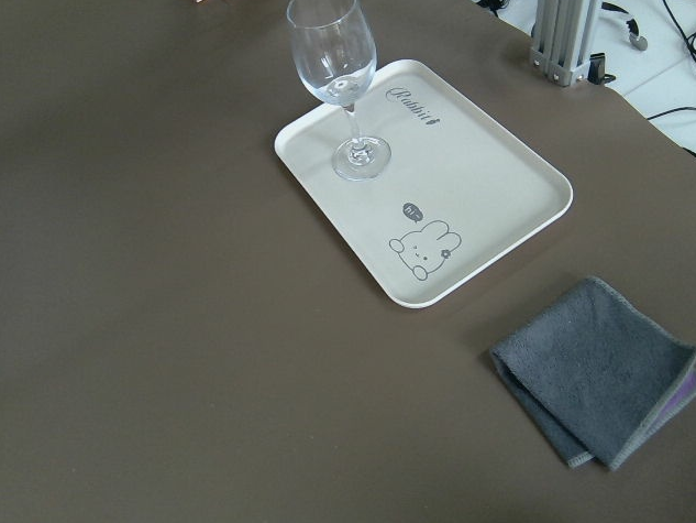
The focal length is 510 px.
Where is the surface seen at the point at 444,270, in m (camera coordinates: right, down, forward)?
(0.096, 0.009, 0.506)

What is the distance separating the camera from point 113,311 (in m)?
0.564

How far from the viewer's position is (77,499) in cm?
46.4

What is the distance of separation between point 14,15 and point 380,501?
1.082 m

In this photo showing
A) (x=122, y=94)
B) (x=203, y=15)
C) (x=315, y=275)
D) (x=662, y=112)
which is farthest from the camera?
(x=203, y=15)

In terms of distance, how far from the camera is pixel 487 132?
58.3 centimetres

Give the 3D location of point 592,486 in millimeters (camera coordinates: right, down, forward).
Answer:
(187, 172, 389)

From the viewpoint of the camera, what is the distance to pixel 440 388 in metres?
0.449

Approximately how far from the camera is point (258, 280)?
1.790ft

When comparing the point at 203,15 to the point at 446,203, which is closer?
the point at 446,203

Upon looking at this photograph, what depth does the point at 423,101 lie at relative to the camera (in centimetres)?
62.8

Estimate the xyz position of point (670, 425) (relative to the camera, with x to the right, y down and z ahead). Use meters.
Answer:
(0.253, 0.129, 0.398)

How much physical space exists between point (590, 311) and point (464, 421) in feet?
0.486

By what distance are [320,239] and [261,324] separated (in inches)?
4.42

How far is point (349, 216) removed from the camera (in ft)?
1.845

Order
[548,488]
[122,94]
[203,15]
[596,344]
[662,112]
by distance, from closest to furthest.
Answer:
[548,488]
[596,344]
[662,112]
[122,94]
[203,15]

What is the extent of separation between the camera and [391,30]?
2.342 feet

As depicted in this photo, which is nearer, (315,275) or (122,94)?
(315,275)

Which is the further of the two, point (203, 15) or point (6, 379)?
point (203, 15)

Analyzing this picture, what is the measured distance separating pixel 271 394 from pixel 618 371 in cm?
30.3

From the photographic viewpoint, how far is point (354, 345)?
48.6cm

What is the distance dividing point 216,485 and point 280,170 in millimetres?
355

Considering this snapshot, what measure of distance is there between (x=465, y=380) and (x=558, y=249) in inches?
6.29
